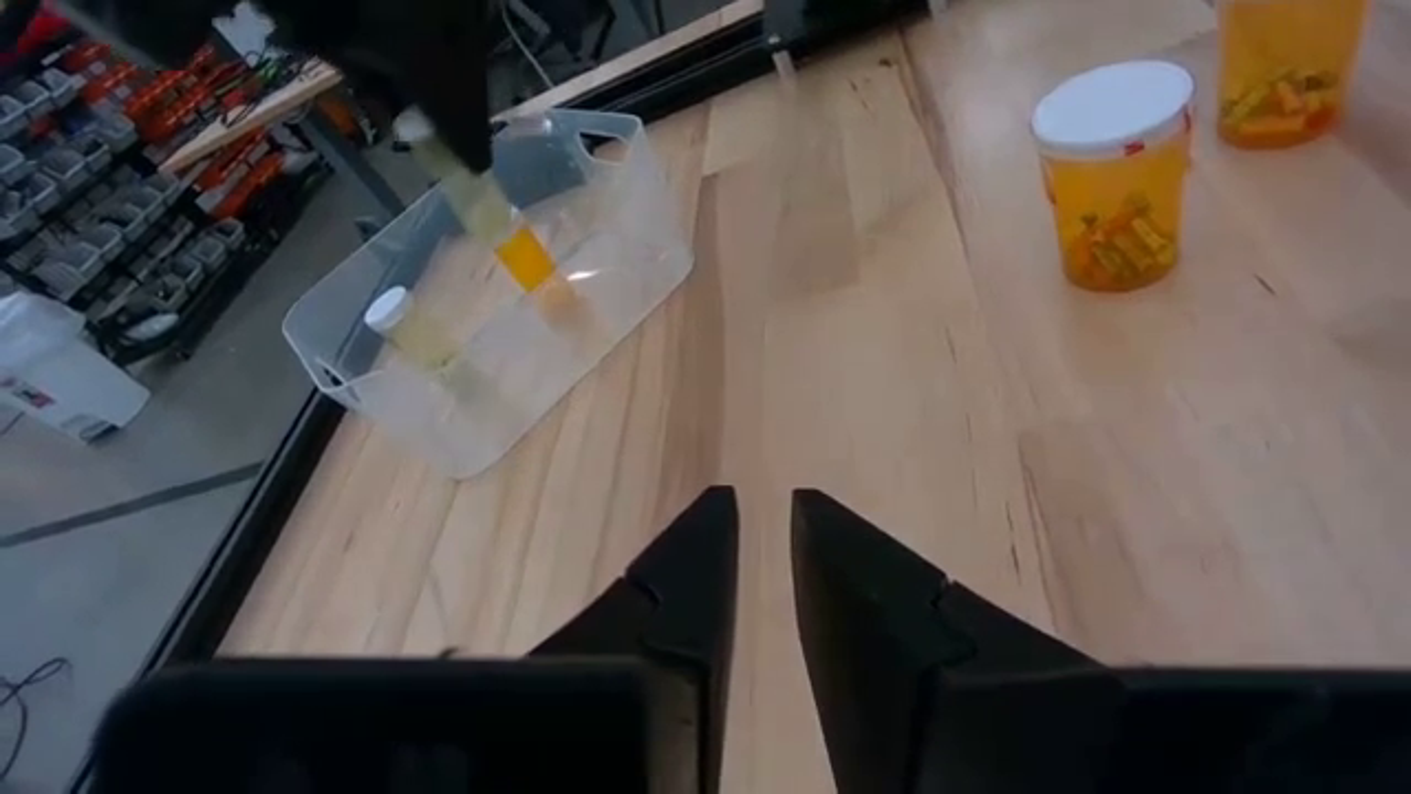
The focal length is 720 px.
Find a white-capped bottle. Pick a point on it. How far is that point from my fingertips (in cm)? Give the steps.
Where the fingertips would meet: at (776, 529), depth: about 11.0 cm
White-capped bottle: at (1121, 170), depth: about 22.3 cm
Ahead = object depth - fingertip depth = 22.3 - 11.0 = 11.3 cm
Right of the fingertips: about 11.9 cm
Down from the fingertips: about -9.3 cm
Straight-line distance = sqrt(ahead^2 + right^2 + down^2) = sqrt(11.3^2 + 11.9^2 + (-9.3)^2) = 18.9 cm
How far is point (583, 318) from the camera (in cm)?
36.5
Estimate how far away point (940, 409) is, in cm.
26.5
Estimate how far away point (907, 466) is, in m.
0.255
